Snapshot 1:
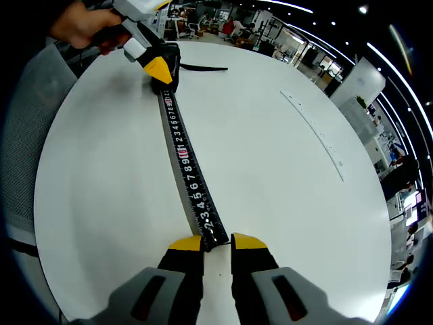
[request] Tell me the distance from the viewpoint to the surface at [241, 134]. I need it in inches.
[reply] 8.0in
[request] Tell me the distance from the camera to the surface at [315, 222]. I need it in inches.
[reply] 6.5in
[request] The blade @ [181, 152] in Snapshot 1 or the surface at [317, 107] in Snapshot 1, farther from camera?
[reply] The surface at [317, 107] in Snapshot 1
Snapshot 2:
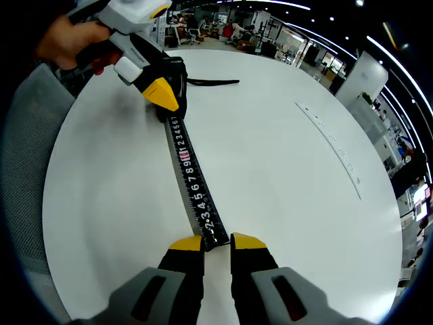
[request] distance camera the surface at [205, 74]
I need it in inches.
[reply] 11.6in
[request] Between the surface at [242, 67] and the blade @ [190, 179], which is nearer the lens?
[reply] The blade @ [190, 179]
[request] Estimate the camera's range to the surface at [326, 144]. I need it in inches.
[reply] 9.8in
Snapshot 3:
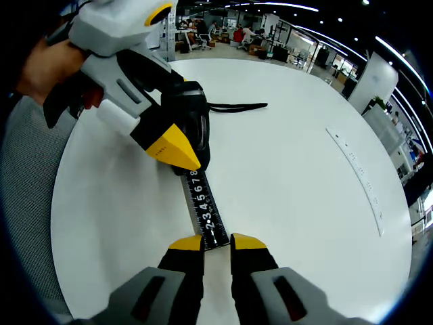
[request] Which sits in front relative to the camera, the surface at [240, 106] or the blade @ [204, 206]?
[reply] The blade @ [204, 206]
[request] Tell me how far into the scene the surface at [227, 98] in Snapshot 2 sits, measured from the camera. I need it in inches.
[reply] 9.9in
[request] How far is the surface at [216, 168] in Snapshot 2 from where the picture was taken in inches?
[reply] 6.5in
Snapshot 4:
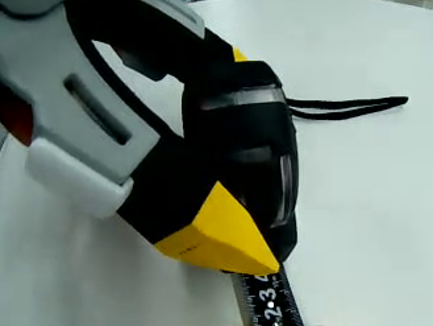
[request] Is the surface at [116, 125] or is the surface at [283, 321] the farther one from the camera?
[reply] The surface at [283, 321]
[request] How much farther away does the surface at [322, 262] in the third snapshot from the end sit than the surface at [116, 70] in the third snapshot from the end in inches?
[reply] 1.0in
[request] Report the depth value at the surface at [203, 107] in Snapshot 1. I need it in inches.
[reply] 8.3in
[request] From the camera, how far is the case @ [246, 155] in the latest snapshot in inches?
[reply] 3.8in
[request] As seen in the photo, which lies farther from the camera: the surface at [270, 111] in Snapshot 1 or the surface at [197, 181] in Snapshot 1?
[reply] The surface at [270, 111] in Snapshot 1
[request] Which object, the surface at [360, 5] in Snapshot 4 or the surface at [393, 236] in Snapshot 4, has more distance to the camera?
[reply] The surface at [360, 5] in Snapshot 4
